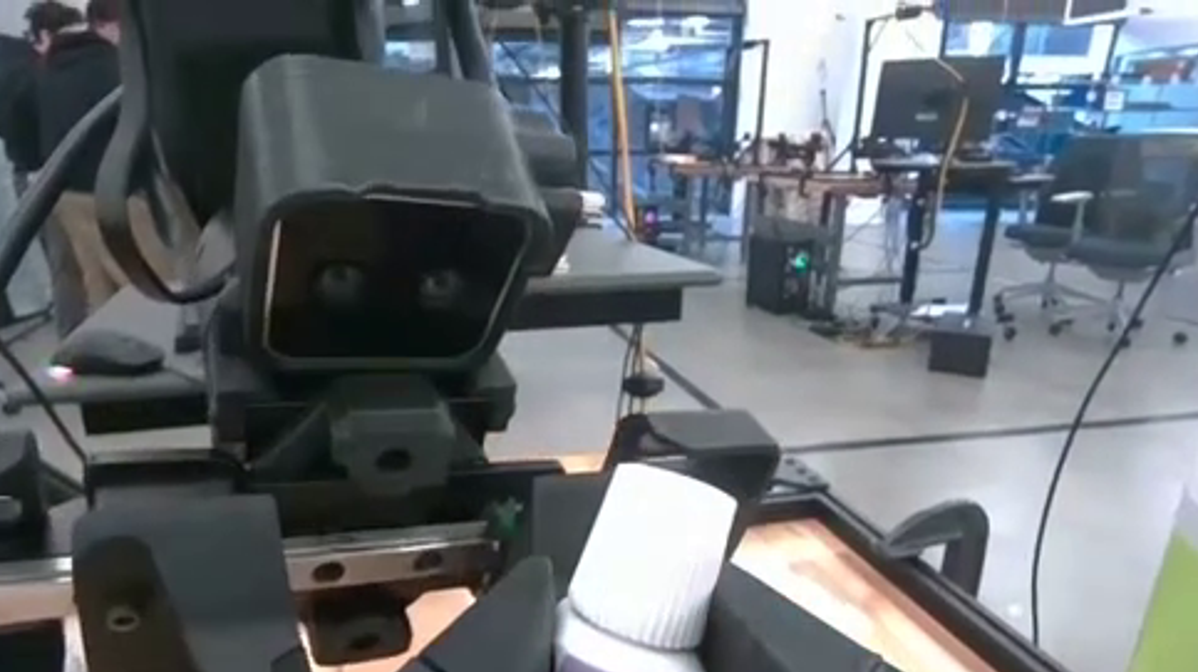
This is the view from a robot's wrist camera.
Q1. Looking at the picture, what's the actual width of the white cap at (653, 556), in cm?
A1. 1.6

